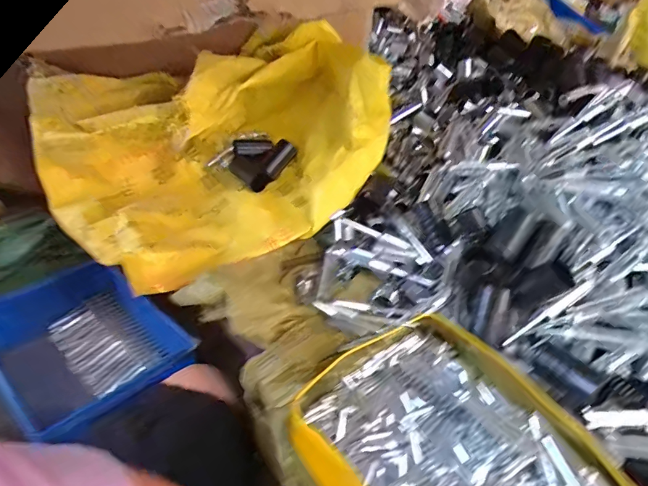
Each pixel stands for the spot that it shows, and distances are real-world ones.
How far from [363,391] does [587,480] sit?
0.647 ft

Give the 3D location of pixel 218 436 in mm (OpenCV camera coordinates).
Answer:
(-133, 244, 532)

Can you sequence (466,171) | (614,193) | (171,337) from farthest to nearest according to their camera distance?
(171,337)
(466,171)
(614,193)

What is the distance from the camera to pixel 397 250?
0.54 metres

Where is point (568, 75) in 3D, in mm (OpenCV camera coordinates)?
(412, -283, 716)

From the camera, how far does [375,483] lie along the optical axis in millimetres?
363

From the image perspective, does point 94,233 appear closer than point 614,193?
No

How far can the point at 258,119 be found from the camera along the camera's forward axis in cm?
68.9

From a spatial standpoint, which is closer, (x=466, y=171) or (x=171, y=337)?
(x=466, y=171)

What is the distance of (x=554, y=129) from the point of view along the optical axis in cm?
62.6

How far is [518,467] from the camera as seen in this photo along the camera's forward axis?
36.8cm

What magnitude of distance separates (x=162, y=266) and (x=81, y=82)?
0.991ft

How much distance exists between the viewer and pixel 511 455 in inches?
14.77

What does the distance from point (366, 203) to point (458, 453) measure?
1.143 ft

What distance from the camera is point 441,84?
0.77m

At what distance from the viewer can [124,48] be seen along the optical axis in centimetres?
48.3

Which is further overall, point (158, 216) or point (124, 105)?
point (124, 105)

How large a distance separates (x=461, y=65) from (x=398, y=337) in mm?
558

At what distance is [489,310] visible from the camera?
43.6cm

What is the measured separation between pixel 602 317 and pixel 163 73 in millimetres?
641

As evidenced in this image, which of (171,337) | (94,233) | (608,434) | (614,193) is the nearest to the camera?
(608,434)

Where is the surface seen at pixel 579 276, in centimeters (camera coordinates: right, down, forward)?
(27.1, 3.6, 45.0)

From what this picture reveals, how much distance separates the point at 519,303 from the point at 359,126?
0.930ft
